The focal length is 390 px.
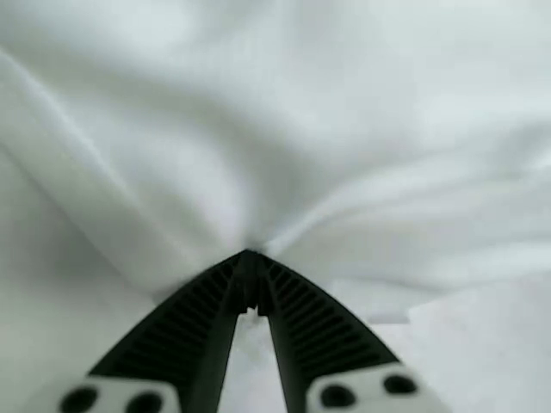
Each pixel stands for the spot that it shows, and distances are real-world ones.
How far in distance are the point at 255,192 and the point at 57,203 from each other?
0.180 ft

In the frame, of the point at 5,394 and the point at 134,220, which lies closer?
the point at 134,220

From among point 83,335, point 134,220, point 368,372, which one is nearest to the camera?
point 368,372

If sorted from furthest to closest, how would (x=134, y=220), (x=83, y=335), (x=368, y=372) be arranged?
1. (x=83, y=335)
2. (x=134, y=220)
3. (x=368, y=372)

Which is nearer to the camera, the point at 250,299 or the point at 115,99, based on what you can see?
the point at 115,99

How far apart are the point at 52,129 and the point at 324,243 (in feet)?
0.254

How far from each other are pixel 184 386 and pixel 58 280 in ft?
0.203

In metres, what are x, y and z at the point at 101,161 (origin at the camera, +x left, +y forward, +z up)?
(0.041, 0.093, 0.011)

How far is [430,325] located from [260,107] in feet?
0.313

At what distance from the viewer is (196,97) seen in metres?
0.086

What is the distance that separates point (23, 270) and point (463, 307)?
13.7 centimetres

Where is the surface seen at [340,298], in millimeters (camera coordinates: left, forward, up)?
(-22, 132, -31)

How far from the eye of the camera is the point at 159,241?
0.103 m

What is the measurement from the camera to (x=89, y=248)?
112 millimetres

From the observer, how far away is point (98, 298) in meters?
0.120

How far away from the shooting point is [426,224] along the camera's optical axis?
11.7cm

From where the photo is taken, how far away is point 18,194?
10.2 cm

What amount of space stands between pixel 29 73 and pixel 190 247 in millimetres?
57

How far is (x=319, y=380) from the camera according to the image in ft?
0.249

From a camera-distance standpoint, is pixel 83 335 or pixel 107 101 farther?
pixel 83 335

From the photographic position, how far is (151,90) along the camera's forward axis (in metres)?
0.085

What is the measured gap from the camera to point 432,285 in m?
0.127

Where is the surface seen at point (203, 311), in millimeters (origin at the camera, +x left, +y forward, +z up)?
(18, 98, -26)
